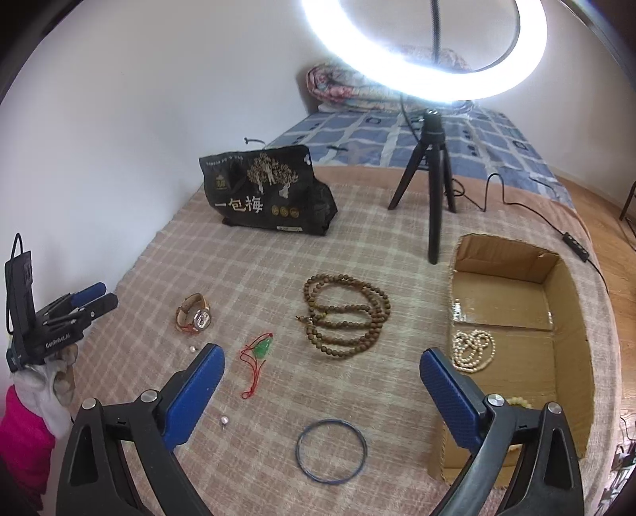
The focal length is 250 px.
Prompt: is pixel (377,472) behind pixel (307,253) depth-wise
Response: no

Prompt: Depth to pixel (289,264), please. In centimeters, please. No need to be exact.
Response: 36cm

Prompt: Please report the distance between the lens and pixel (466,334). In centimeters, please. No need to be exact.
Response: 23cm

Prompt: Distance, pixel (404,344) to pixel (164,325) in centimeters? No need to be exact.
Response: 35cm

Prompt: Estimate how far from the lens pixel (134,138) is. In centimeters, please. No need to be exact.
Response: 38cm

